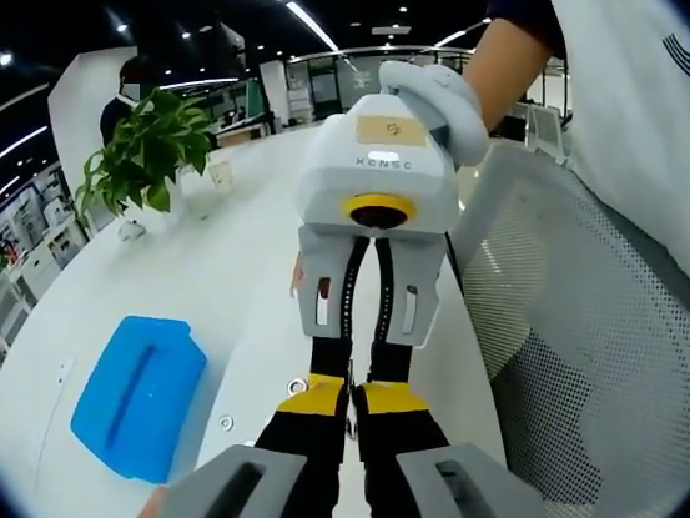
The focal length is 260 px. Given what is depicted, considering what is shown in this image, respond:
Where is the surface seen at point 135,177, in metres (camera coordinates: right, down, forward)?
(-0.436, -0.172, 0.400)

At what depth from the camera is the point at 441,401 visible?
0.181m

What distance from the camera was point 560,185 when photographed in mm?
181

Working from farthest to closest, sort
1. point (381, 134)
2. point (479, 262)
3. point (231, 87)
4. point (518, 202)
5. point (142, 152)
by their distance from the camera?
point (231, 87)
point (142, 152)
point (479, 262)
point (518, 202)
point (381, 134)

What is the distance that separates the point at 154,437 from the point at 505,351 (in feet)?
1.114

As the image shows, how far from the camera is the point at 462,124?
0.087 meters

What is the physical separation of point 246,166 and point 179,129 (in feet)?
1.584

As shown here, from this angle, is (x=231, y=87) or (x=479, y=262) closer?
(x=479, y=262)

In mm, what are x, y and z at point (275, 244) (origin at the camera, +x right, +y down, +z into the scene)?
(-112, -24, 411)

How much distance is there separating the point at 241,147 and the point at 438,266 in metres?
1.508

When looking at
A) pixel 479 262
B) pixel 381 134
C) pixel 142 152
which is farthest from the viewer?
pixel 142 152

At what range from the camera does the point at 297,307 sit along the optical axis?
0.292m

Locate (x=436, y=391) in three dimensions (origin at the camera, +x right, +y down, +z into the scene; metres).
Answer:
(0.075, 0.109, 0.189)

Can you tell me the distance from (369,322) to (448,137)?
203mm

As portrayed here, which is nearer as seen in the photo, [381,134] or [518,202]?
[381,134]

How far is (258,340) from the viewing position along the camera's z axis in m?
0.259

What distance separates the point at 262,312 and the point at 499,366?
26.8 cm

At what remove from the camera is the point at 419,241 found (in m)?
0.140

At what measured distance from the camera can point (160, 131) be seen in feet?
1.302

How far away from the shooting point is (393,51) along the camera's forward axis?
4582mm

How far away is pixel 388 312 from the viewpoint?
14.1 centimetres

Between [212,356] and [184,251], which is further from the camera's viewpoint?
[184,251]

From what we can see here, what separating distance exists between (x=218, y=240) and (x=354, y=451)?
0.422 meters
